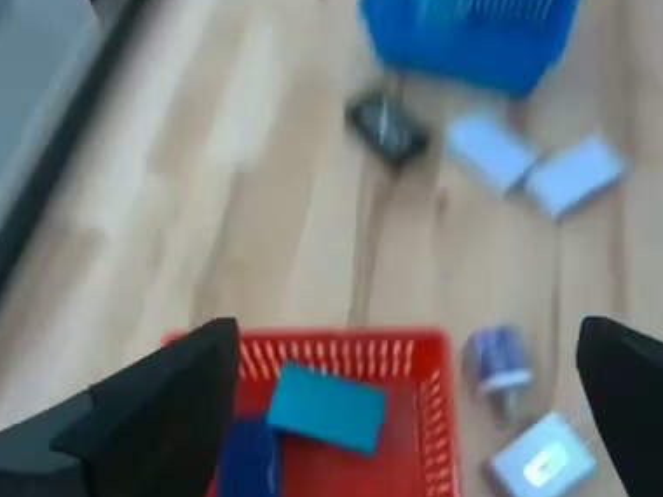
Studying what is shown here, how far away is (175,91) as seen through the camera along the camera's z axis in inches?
18.14

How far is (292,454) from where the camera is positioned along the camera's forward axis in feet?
1.07

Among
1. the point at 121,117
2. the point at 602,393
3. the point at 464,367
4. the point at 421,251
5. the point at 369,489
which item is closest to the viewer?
the point at 602,393

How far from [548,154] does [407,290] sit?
15.3cm

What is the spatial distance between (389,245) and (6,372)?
258mm

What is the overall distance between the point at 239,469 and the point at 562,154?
307 mm

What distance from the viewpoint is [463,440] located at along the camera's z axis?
1.066 feet

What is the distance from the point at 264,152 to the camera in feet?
1.40

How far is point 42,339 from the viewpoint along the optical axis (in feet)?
1.22

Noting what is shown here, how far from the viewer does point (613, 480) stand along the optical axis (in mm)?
308

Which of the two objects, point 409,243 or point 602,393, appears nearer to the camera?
point 602,393

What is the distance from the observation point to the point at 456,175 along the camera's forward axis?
0.41m

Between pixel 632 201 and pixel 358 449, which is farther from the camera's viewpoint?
pixel 632 201

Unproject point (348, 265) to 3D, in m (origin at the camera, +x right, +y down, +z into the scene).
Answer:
(0.012, 0.012, 0.381)

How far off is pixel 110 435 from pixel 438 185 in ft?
1.19

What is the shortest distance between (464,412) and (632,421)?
257 mm

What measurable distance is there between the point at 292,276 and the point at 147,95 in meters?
0.20

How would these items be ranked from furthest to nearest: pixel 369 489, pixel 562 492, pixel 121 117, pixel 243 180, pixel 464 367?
pixel 121 117 → pixel 243 180 → pixel 464 367 → pixel 369 489 → pixel 562 492

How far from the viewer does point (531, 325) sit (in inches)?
13.88

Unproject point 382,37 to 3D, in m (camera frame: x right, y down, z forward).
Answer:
(0.040, -0.162, 0.430)

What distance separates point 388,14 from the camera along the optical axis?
0.41 m

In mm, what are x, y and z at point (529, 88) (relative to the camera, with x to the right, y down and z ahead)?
(152, -123, 421)

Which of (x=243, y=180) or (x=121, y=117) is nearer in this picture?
(x=243, y=180)
